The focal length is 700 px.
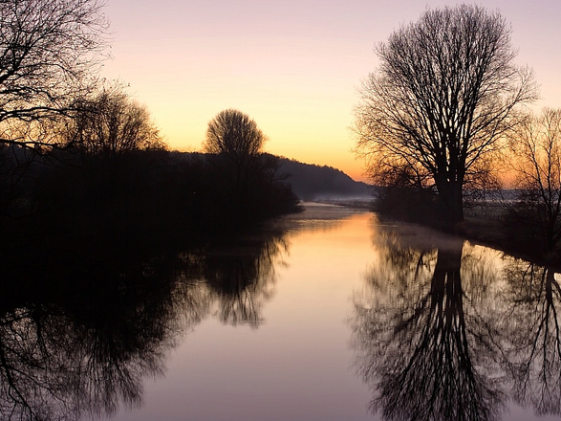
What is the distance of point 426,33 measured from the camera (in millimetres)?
41109

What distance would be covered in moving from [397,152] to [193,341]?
2873 cm

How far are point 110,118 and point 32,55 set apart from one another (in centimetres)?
1902

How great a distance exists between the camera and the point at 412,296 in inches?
788

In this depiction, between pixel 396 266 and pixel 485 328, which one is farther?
pixel 396 266

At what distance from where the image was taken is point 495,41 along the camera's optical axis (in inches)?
1551

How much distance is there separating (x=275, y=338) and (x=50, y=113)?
1087 centimetres

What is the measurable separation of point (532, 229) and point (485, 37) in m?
12.8

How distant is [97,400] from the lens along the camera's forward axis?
10576mm

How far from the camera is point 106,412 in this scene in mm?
9969

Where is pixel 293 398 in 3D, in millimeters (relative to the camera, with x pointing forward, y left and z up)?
(10403, -246, -2797)

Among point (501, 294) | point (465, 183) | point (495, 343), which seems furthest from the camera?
point (465, 183)

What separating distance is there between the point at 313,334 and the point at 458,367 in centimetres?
378

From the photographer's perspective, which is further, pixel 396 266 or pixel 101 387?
pixel 396 266

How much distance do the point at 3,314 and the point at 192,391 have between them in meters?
8.58

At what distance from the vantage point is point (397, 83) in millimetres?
42078

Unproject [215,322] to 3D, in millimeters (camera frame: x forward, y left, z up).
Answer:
(16338, 1402, -2582)

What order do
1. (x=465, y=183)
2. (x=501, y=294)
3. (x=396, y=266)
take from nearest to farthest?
1. (x=501, y=294)
2. (x=396, y=266)
3. (x=465, y=183)

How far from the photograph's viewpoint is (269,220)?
68.5 meters

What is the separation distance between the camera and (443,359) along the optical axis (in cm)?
1278

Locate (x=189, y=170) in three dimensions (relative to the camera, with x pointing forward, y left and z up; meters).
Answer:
(49.06, 5.90, 2.71)

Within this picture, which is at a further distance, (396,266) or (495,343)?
(396,266)

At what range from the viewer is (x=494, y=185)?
39.0 meters
